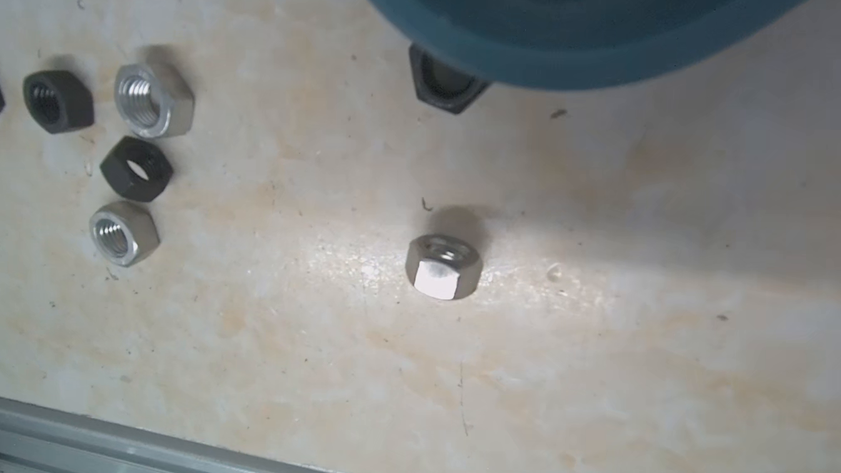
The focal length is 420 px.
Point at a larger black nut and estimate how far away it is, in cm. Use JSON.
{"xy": [57, 94], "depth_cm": 16.4}
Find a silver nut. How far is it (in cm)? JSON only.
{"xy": [444, 264], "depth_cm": 14.4}
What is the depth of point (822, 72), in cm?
11.0
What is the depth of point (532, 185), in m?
0.14
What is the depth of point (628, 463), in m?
0.17
